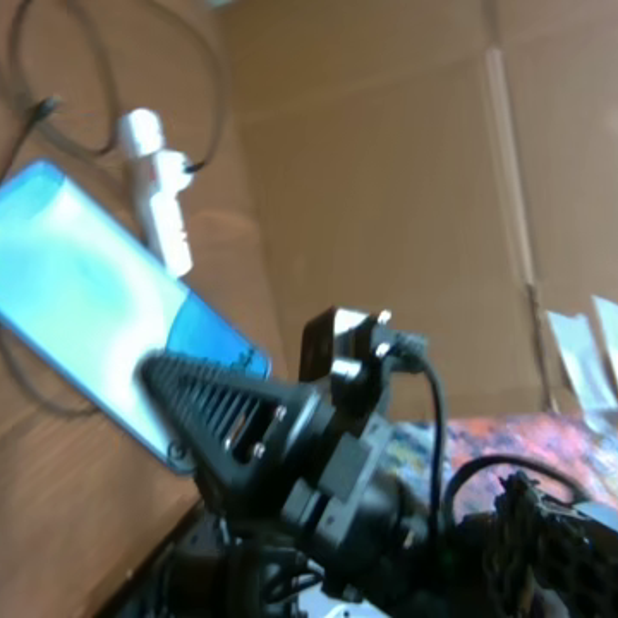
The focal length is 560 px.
distance camera to the phone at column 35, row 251 = 255 mm
lateral gap from the jaws to the phone = Left by 90 mm
